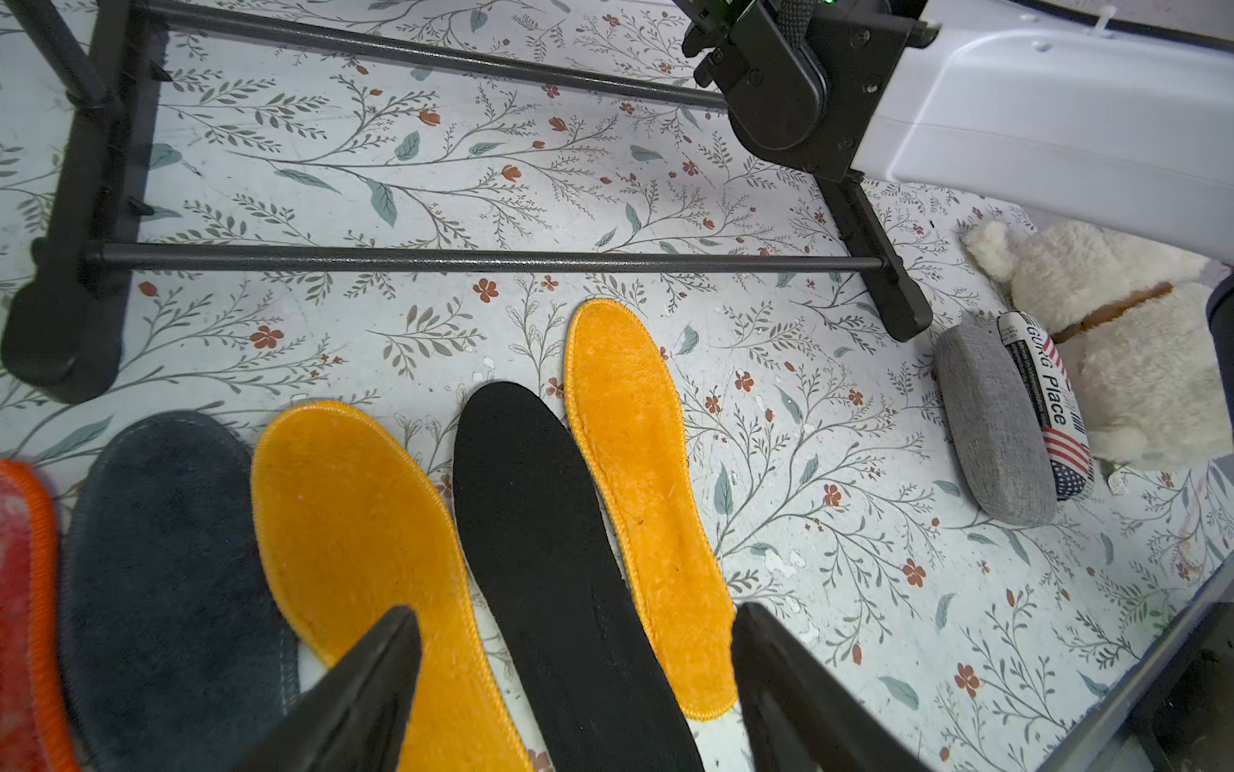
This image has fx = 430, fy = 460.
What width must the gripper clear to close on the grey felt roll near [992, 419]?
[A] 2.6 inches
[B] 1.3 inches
[A] 2.6 inches
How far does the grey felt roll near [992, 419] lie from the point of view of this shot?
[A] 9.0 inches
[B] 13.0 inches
[B] 13.0 inches
